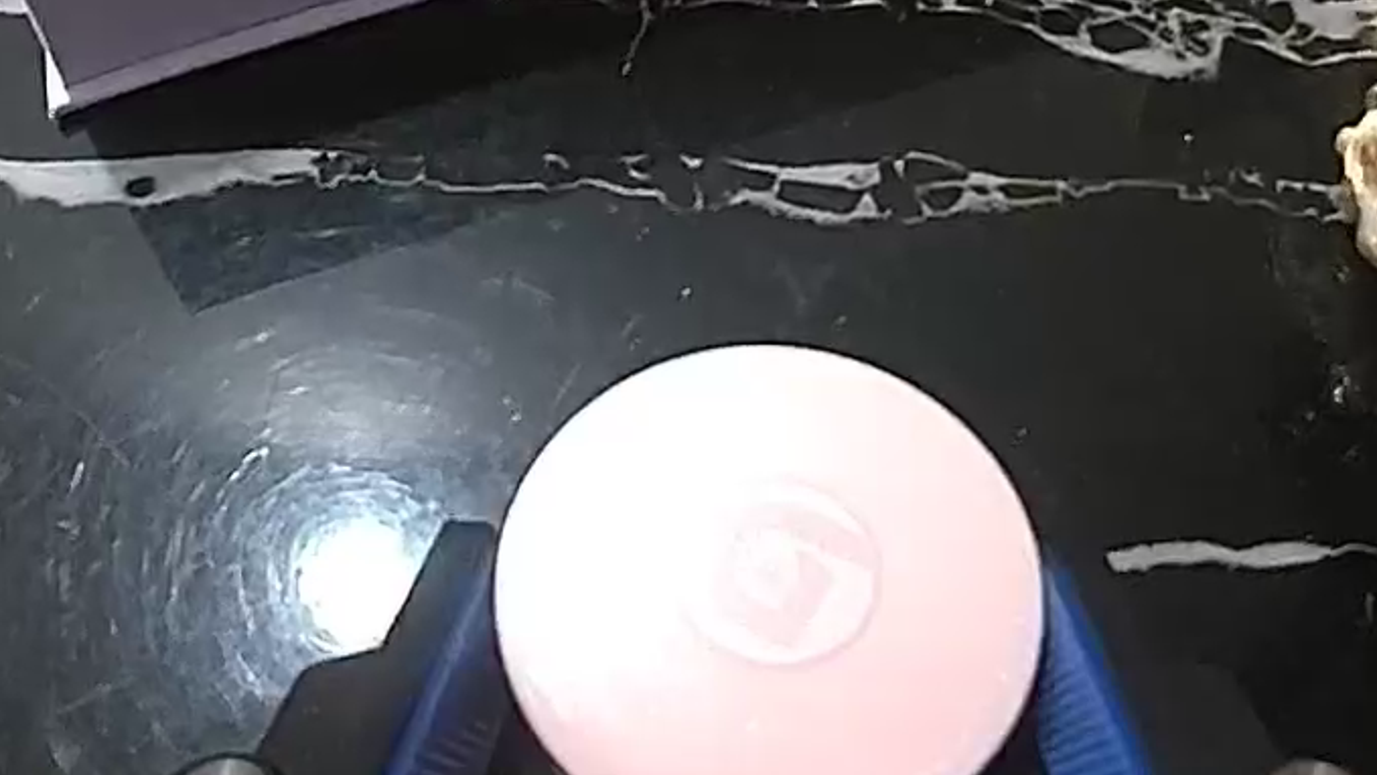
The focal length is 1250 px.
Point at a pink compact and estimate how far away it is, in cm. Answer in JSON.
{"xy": [767, 621], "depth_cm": 10.5}
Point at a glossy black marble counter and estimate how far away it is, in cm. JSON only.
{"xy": [3, 540], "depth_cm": 12.3}
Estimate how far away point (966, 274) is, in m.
0.155
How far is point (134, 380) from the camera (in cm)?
13.7
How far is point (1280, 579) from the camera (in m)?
0.134
